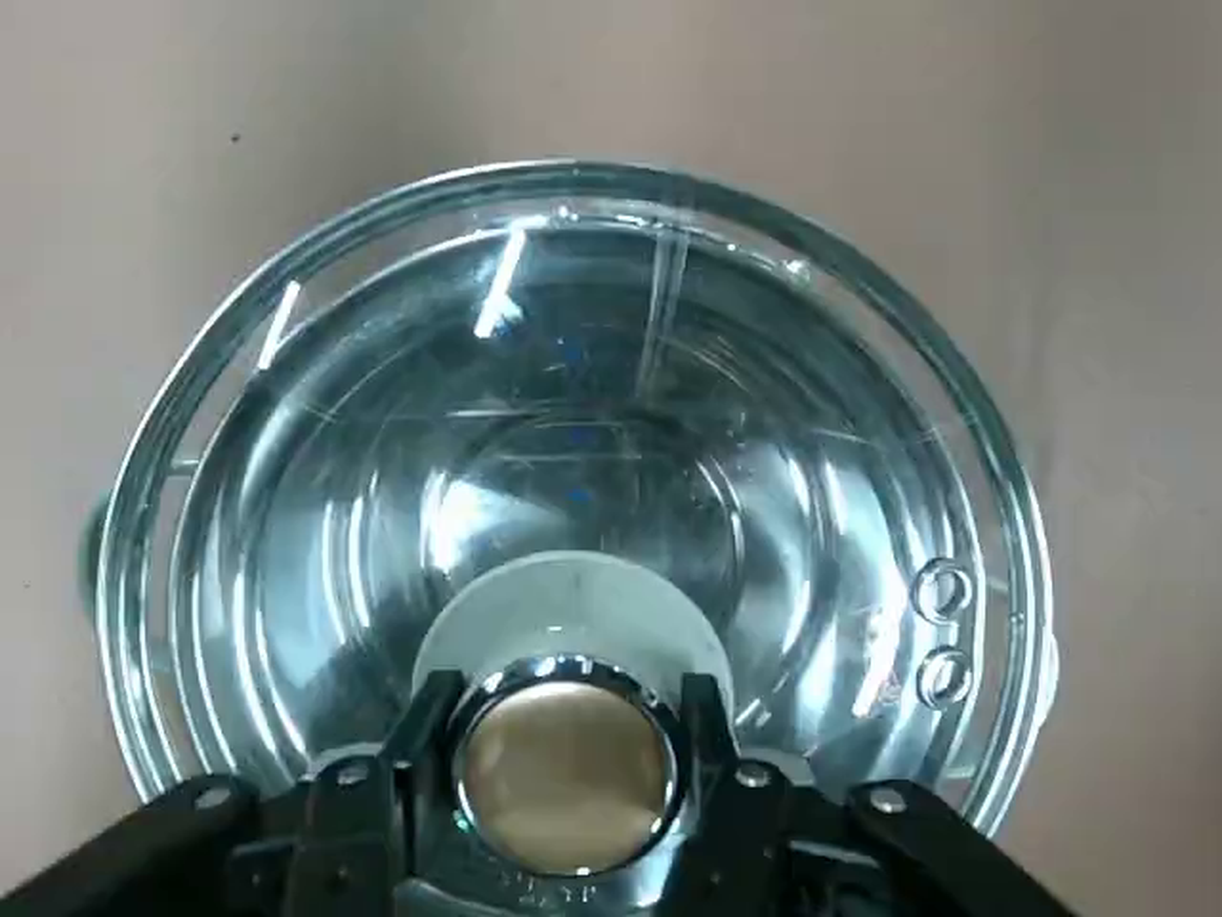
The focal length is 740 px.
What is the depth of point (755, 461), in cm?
22.8
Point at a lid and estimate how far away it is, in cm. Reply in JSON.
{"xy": [506, 363], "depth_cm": 22.1}
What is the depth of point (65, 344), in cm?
33.0
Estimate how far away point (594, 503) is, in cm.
26.4
